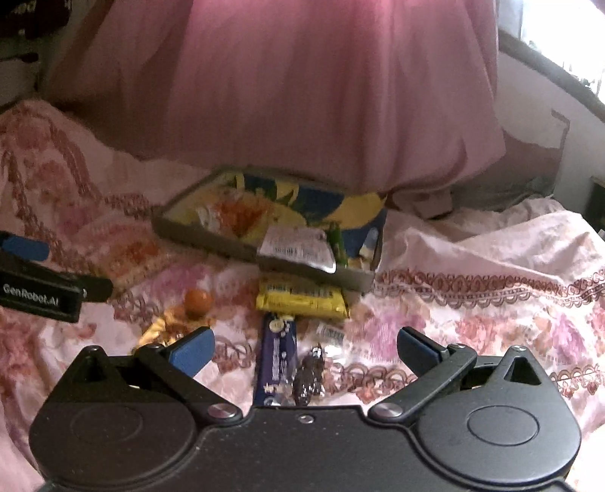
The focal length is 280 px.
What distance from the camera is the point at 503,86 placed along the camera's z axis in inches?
20.60

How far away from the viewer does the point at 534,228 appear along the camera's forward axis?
423 mm

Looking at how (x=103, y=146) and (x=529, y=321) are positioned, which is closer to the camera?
(x=529, y=321)

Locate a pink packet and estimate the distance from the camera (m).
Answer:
(134, 257), 0.342 m

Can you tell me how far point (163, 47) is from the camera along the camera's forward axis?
0.58 metres

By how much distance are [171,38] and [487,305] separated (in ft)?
3.27

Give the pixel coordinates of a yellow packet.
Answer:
(300, 299)

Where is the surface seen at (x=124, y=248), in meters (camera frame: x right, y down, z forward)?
(-0.265, -0.020, 0.354)

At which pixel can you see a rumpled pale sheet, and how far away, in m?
[492,243], 0.436 m

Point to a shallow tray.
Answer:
(212,235)

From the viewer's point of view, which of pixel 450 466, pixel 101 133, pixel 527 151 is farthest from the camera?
pixel 101 133

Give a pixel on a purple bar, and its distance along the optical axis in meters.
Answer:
[275, 355], 0.271 meters

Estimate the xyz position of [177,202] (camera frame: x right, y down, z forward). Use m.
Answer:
(-0.227, -0.105, 0.458)

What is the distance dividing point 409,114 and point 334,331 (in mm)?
475

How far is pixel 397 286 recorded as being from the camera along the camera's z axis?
1.290ft

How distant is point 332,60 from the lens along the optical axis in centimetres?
54.2

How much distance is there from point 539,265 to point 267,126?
27.25 inches

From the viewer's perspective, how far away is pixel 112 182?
505 mm

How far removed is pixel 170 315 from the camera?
299 millimetres

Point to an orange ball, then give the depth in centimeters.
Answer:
(197, 301), 30.4 centimeters

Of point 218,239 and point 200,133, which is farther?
point 200,133

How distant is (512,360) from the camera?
0.07m

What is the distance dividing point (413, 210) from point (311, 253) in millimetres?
365
